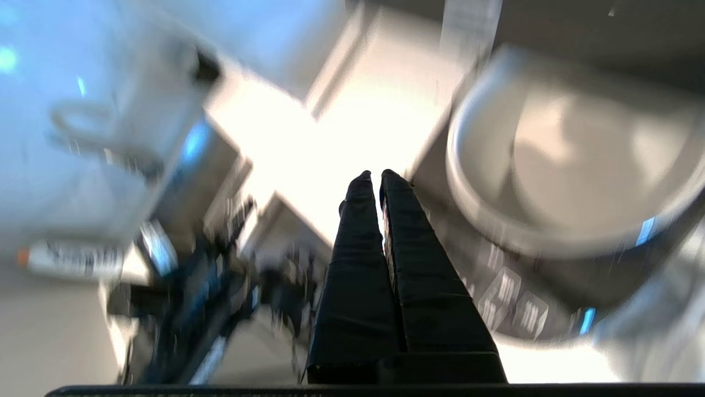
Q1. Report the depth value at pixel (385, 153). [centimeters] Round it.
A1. ~63 centimeters

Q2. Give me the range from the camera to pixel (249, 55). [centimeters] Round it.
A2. ~63 centimeters

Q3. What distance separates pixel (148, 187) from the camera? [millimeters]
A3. ~1125 millimeters

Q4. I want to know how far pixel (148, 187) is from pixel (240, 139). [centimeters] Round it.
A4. ~45 centimeters

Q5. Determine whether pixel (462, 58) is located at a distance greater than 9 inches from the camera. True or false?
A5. true

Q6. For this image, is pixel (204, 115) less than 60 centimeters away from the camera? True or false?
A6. false

